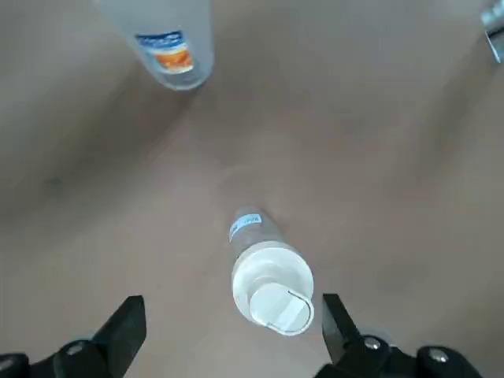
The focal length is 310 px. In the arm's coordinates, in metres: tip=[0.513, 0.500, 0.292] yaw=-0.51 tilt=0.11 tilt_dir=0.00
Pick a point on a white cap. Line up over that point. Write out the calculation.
White cap: pixel (272, 297)
Spot straight below the gripper: (229, 216)
Error right in the image ≈ 0.022 m
Error up in the image ≈ -0.013 m
Image right, in the arm's axes = (cos(yaw), sin(yaw)) = (cos(-0.51), sin(-0.51)) = (0.873, -0.488)
Image up, in the arm's axes = (-sin(yaw), cos(yaw)) = (0.488, 0.873)
Move = error right · image right + error up · image up = 0.022 · (0.873, -0.488) + (-0.013) · (0.488, 0.873) = (0.013, -0.022) m
Target = tip + move = (0.513, 0.500) + (0.013, -0.022) = (0.526, 0.478) m
Distance to move = √(0.013² + (-0.022)²) = 0.026 m
Lined up before the move (within 0.02 m)? 0.026 ≥ 0.02, so no
